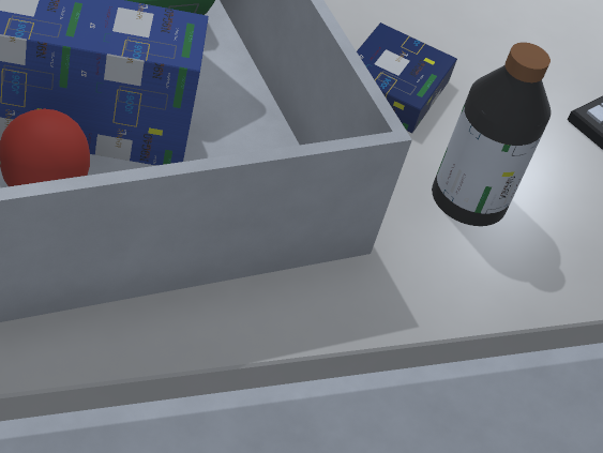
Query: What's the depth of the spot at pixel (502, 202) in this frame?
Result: 980 millimetres.
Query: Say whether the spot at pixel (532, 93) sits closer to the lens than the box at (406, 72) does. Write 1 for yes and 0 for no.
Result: 1
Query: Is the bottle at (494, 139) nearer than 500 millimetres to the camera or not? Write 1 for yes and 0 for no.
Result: 0
